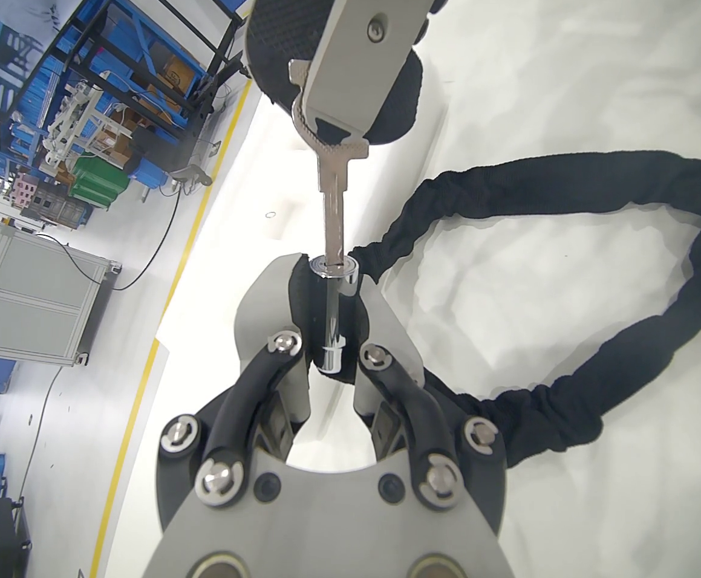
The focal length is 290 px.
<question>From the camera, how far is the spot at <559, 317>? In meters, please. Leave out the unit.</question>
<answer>0.16</answer>
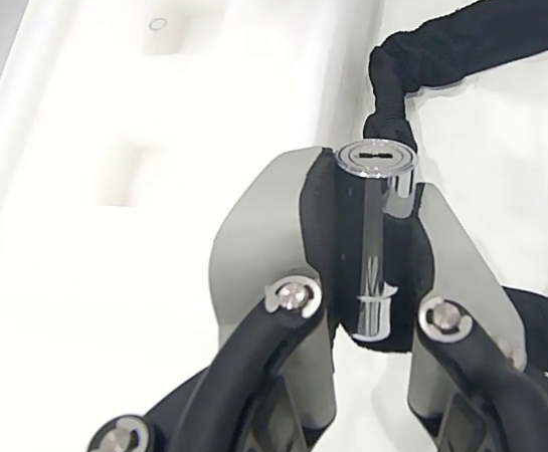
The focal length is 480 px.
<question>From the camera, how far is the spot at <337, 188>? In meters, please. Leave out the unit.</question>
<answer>0.11</answer>
